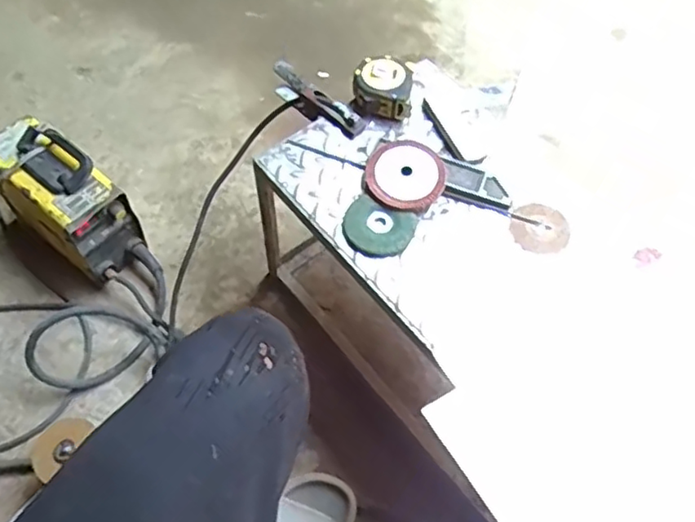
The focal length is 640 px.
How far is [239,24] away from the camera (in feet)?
4.538

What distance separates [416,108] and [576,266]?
0.294 metres

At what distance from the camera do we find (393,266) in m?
0.741

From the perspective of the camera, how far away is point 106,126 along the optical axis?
1.238 meters

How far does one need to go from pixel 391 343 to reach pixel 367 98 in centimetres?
38.4

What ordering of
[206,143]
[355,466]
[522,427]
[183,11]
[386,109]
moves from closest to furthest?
[522,427] < [386,109] < [355,466] < [206,143] < [183,11]

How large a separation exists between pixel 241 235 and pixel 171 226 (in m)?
0.128

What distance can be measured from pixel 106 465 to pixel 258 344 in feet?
0.416

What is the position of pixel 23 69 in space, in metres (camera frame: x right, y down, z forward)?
(-0.637, -0.376, 1.257)

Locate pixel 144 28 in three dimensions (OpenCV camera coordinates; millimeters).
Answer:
(-421, -482, 1329)

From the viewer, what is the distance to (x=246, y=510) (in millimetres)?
430

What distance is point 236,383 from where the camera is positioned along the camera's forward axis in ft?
1.466

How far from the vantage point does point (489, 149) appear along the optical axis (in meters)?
0.833

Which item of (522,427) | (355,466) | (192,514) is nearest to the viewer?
(192,514)

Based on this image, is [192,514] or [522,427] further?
[522,427]

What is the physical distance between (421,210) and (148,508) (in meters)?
0.485

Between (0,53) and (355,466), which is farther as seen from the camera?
(0,53)

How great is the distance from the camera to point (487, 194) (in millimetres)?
790

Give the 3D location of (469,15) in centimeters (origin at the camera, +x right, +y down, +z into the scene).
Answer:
(28.0, -56.6, 147.2)

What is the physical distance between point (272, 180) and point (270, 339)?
0.371 m

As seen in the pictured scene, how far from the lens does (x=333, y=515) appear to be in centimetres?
84.5

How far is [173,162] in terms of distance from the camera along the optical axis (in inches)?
46.35

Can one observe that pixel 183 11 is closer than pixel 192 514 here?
No
